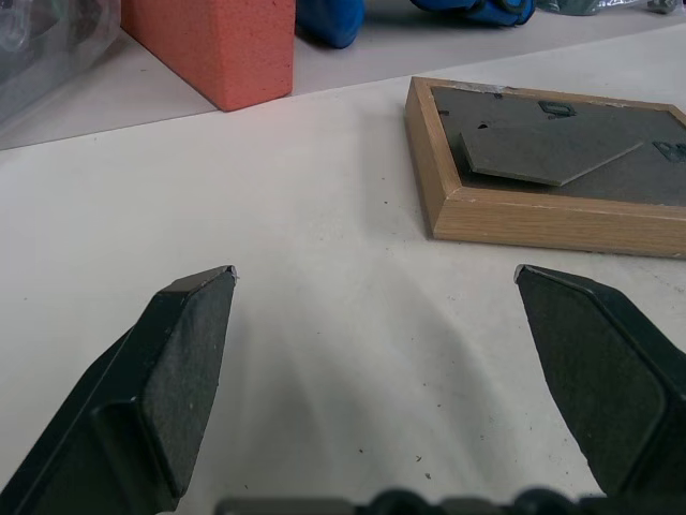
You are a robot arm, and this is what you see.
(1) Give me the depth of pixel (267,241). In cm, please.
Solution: 17.0cm
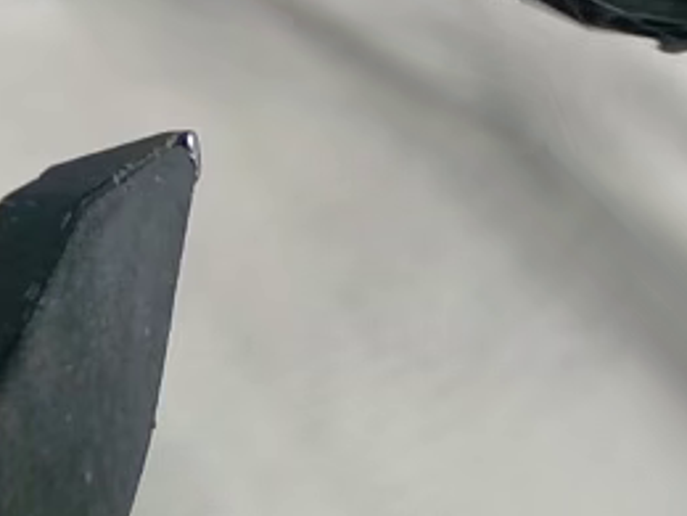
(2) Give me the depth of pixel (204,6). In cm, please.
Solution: 35.7cm
